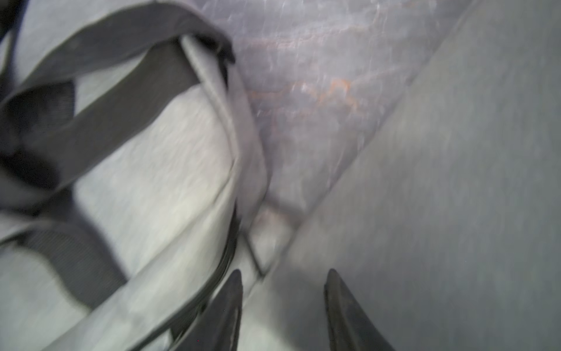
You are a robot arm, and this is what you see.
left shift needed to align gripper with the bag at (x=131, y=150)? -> yes
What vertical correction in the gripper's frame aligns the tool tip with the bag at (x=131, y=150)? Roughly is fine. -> up 0.05 m
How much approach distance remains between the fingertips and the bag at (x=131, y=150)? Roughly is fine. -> 0.04 m
